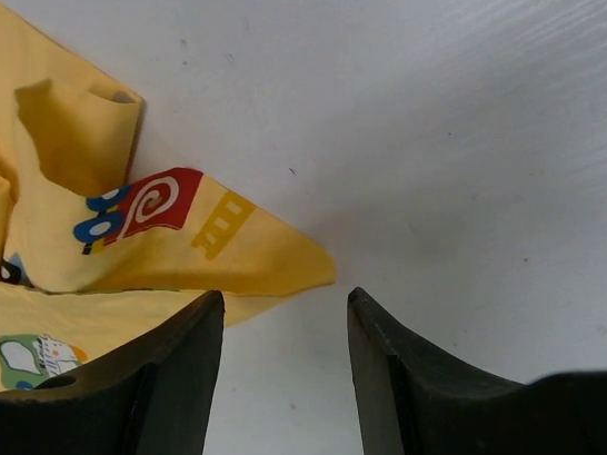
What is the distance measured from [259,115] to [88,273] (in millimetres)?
101

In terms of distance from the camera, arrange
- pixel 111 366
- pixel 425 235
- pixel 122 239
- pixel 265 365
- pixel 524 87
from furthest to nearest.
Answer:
pixel 265 365
pixel 122 239
pixel 425 235
pixel 524 87
pixel 111 366

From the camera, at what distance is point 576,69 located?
0.393 feet

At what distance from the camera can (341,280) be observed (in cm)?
17.6

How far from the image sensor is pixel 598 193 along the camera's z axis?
0.13 metres

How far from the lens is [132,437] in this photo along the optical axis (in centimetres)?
6.9

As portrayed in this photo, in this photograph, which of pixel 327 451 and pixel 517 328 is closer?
pixel 517 328

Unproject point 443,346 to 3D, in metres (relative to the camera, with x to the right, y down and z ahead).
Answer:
(0.056, 0.048, 0.174)

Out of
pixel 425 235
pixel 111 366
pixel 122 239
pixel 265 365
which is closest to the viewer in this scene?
pixel 111 366

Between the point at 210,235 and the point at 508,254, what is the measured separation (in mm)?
116

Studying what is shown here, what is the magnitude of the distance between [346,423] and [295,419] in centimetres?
2.8

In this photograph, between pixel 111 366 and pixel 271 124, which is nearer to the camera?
pixel 111 366

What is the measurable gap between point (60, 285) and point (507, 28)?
0.625 ft

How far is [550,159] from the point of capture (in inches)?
5.19

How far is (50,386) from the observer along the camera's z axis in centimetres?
7.2

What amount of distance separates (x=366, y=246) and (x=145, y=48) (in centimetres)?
10.8

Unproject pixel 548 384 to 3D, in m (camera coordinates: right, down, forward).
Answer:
(0.019, 0.012, 0.034)

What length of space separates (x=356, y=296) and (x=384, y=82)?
0.219 feet

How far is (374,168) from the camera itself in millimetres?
151

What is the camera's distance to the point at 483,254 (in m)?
0.15

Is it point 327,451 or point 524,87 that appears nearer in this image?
point 524,87

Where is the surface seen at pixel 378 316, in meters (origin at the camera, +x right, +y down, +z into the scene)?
(0.019, 0.023, 0.113)

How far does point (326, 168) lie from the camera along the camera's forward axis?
0.514ft
